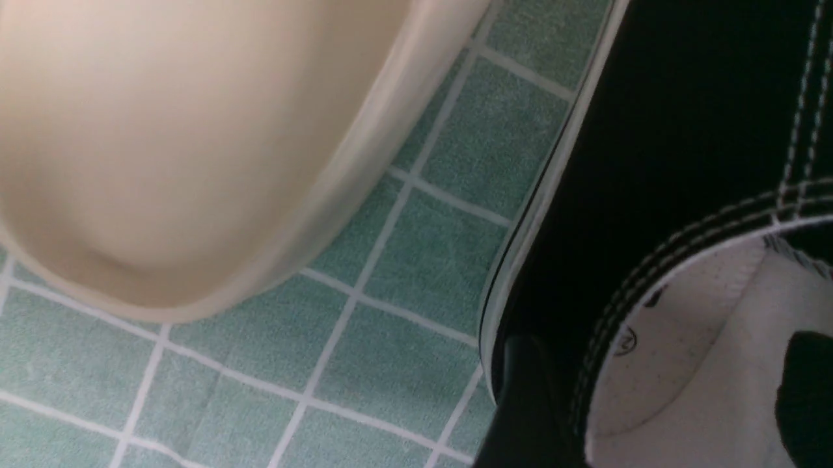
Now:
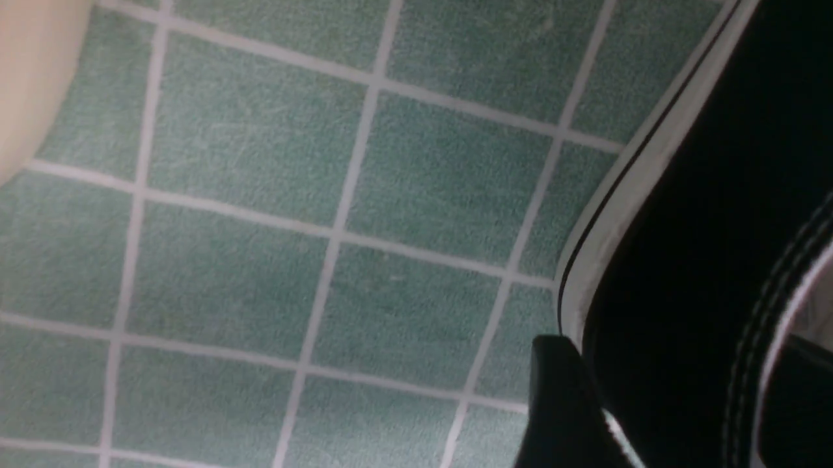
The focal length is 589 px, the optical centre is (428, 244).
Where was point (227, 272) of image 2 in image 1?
[402, 364]
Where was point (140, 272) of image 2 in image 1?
[336, 352]
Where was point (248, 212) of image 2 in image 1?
[432, 322]
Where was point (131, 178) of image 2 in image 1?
[352, 283]
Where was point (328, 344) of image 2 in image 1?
[463, 433]
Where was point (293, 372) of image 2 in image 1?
[428, 449]
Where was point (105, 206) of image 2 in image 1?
[325, 300]
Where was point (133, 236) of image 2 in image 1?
[339, 326]
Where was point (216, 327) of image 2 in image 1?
[380, 404]
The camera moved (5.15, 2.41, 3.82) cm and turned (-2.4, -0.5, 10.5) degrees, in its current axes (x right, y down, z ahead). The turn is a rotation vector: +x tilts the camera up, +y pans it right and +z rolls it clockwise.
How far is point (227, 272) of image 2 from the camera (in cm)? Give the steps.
Same point in image 1: (402, 364)
Lens distortion: small
Without the rotation = (402, 364) rotated by (2.4, 0.5, -10.5) degrees = (427, 341)
Disparity in x = 427 − 227 = 200 px
Pixels from centre = 427 − 428 = -1 px
Depth = (focal length × move right − pixels from centre × move ahead) / disparity = (589 × 5.15 − (-1) × 3.82) / 200 = (3033.35 − (-3.82)) / 200 = 3037.17 / 200 = 15.2 cm
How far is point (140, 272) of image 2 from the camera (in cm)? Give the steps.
Same point in image 1: (336, 352)
Lens distortion: small
Without the rotation = (336, 352) rotated by (2.4, 0.5, -10.5) degrees = (361, 341)
Disparity in x = 361 − 140 = 221 px
Pixels from centre = 361 − 428 = -67 px
Depth = (focal length × move right − pixels from centre × move ahead) / disparity = (589 × 5.15 − (-67) × 3.82) / 221 = (3033.35 − (-255.94)) / 221 = 3289.29 / 221 = 14.9 cm
